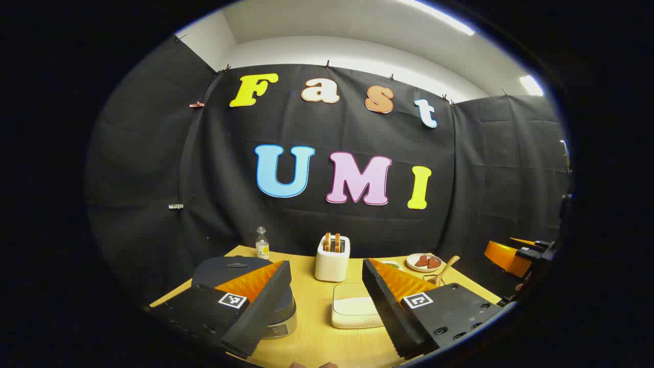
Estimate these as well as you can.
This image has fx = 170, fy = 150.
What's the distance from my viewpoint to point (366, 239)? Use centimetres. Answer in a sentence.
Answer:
From where the picture was taken, point (366, 239) is about 87.9 centimetres away.
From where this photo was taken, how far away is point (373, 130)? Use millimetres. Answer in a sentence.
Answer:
Point (373, 130) lies at roughly 866 millimetres from the camera.
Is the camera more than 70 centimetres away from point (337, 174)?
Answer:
Yes.
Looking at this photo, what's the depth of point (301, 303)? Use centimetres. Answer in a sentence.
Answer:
Point (301, 303) sits 40.9 centimetres from the camera.
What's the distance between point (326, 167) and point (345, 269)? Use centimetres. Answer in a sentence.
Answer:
The estimated distance from point (345, 269) to point (326, 167) is 57.8 centimetres.
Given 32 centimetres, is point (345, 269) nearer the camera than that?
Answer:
No.
